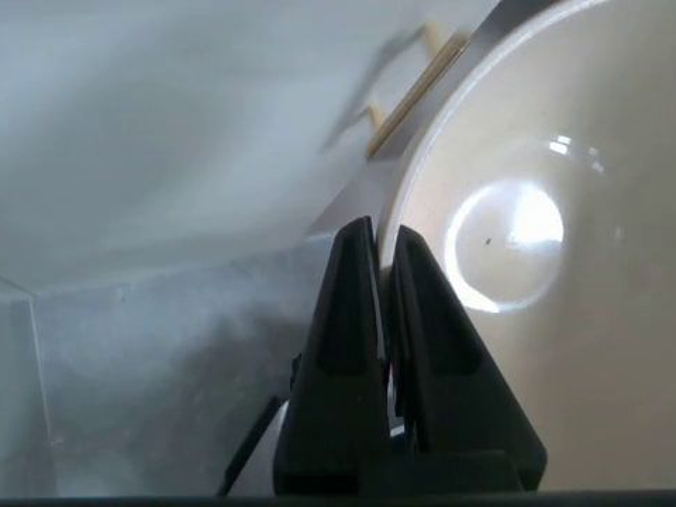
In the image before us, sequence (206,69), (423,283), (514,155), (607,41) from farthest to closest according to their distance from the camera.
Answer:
(206,69)
(514,155)
(607,41)
(423,283)

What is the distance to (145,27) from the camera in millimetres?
199

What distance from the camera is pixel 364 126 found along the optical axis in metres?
0.374

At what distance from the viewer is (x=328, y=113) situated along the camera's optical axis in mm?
330

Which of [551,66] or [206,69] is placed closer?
[551,66]

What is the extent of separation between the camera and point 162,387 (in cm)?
80.8

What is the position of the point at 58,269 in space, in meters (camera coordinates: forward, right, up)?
(0.562, -0.340, -0.020)

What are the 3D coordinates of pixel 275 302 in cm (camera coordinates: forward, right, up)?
(89.9, -12.2, -9.5)

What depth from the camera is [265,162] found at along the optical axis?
39.2cm

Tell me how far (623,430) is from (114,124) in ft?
0.946

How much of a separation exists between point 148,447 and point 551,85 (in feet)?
2.764

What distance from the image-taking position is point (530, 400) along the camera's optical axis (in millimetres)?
176

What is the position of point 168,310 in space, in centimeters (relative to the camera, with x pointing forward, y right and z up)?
(83.2, -30.6, -10.3)

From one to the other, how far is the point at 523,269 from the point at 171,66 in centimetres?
19.2

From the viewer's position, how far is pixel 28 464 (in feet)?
2.089

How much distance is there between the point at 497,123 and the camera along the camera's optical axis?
153mm

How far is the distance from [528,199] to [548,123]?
32 mm

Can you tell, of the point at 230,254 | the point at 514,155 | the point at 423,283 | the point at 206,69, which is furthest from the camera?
the point at 230,254

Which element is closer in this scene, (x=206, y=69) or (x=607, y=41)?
(x=607, y=41)

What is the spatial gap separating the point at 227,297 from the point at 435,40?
690 mm

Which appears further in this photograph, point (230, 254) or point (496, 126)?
point (230, 254)

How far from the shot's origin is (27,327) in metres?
0.728

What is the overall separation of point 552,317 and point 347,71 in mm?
184
